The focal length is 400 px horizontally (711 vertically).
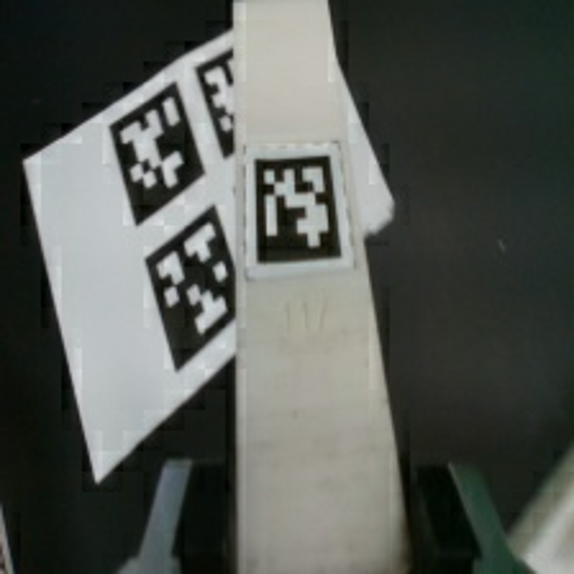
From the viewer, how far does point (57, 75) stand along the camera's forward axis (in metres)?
0.278

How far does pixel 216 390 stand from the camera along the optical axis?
24.2 centimetres

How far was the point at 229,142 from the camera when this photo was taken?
0.279 metres

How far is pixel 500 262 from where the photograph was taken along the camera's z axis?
284 millimetres

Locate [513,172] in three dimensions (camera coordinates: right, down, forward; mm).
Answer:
(166, -46, 303)

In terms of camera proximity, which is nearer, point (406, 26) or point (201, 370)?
point (201, 370)

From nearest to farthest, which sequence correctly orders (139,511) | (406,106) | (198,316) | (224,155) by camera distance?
(139,511), (198,316), (224,155), (406,106)

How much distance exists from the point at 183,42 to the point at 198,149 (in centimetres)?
5.3

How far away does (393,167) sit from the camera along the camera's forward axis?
292mm

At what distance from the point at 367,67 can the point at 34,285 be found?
241 mm

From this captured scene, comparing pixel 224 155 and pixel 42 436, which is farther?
pixel 224 155

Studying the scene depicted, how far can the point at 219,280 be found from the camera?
0.257 metres

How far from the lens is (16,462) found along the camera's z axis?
0.222 metres

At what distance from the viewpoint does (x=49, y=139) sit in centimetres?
26.7

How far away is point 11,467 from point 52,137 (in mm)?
120

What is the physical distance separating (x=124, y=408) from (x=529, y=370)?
256 millimetres

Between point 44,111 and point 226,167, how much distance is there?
12.2 centimetres

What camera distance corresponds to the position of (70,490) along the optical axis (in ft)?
0.729

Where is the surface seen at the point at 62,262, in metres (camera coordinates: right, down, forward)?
(-0.140, -0.007, 0.249)

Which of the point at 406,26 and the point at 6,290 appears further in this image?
the point at 406,26

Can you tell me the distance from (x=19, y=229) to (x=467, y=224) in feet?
0.970

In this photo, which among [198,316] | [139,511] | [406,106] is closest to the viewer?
[139,511]

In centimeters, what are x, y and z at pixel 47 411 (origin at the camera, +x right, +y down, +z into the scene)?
(-13.8, 4.1, 23.0)
